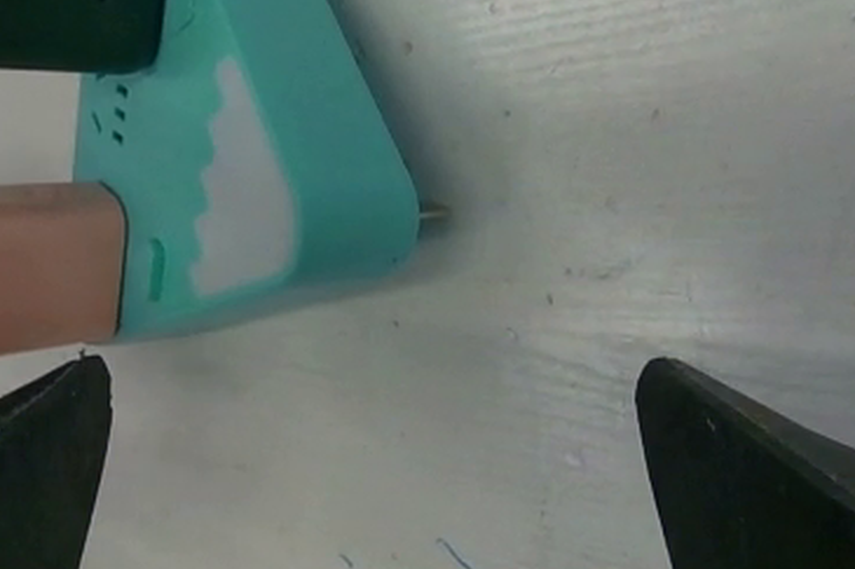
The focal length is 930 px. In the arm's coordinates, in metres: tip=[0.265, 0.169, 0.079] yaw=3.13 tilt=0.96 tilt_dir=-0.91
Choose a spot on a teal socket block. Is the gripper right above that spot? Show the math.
Teal socket block: pixel (251, 162)
Going straight down, the gripper lands at: (583, 313)
Offset right in the image ≈ -0.048 m
Offset up in the image ≈ 0.032 m
Image right, in the arm's axes = (cos(yaw), sin(yaw)) = (cos(3.13), sin(3.13)) = (-1.000, 0.012)
Image up, in the arm's axes = (-sin(yaw), cos(yaw)) = (-0.012, -1.000)
Move = offset right × image right + offset up × image up = -0.048 × (-1.000, 0.012) + 0.032 × (-0.012, -1.000) = (0.048, -0.033) m
Goal = tip + move = (0.265, 0.169) + (0.048, -0.033) = (0.313, 0.136) m
Distance to move = √(0.048² + (-0.033)²) = 0.058 m
Lined up (within 0.02 m)? 0.058 ≥ 0.02, so no
